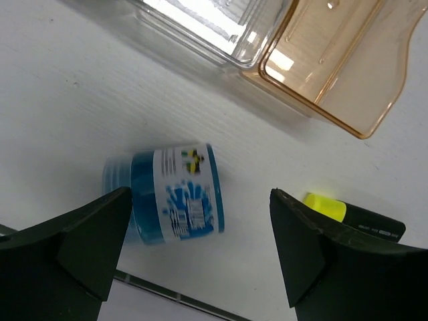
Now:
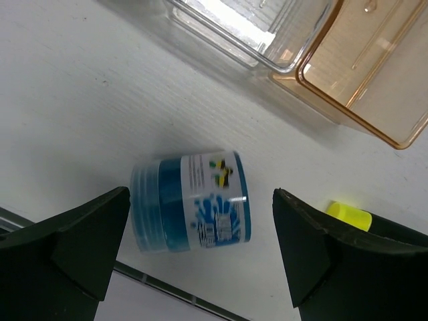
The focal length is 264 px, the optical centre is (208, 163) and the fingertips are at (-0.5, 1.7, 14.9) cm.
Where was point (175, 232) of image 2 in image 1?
[149, 224]
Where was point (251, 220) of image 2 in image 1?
[224, 209]
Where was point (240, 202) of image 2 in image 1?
[211, 191]
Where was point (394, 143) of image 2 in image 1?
[357, 133]
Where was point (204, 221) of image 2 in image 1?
[175, 207]
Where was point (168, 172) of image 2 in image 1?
[141, 165]
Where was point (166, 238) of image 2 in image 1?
[140, 231]
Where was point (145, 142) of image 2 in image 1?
[119, 141]
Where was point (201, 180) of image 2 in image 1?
[172, 170]
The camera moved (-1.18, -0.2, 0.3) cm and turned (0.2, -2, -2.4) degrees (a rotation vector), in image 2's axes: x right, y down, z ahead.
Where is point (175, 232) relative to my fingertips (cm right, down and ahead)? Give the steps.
Same point in image 1: (149, 224)
Lens distortion: small
Without the rotation = (149, 224) rotated by (-0.2, 2, 2.4) degrees = (156, 222)
Disparity in x = 156 - 175 = -19 px
Pixels from centre = 156 - 208 = -52 px
Depth = (focal length * move right - pixels from centre * move ahead) / disparity = (264 * (-1.18) - (-52) * 0.3) / (-19) = (-311.52 - (-15.6)) / (-19) = -295.92 / (-19) = 15.6 cm
Right of the camera = (x - centre x) * depth / focal length = (175 - 208) * 15.6 / 264 = -1.9 cm
Down from the camera = (y - centre y) * depth / focal length = (232 - 163) * 15.6 / 264 = 4.1 cm
From the fingertips = (right, down, depth) - fingertips = (-1.9, 4.1, 15.6) - (-0.5, 1.7, 14.9) = (-1.4, 2.4, 0.7) cm
Would closing now pinch that exact spot? no
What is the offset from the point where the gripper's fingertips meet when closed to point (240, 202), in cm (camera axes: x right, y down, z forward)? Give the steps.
Same point in image 1: (211, 191)
Lens distortion: small
Without the rotation = (211, 191) rotated by (-0.2, 2, 2.4) degrees = (219, 192)
Disparity in x = 219 - 240 = -21 px
Pixels from centre = 219 - 208 = 11 px
Depth = (focal length * move right - pixels from centre * move ahead) / disparity = (264 * (-1.18) - 11 * 0.3) / (-21) = (-311.52 - 3.3) / (-21) = -314.82 / (-21) = 15.0 cm
Right of the camera = (x - centre x) * depth / focal length = (240 - 208) * 15.0 / 264 = 1.8 cm
Down from the camera = (y - centre y) * depth / focal length = (202 - 163) * 15.0 / 264 = 2.2 cm
From the fingertips = (right, down, depth) - fingertips = (1.8, 2.2, 15.0) - (-0.5, 1.7, 14.9) = (2.3, 0.5, 0.1) cm
Would closing now pinch that exact spot? maybe
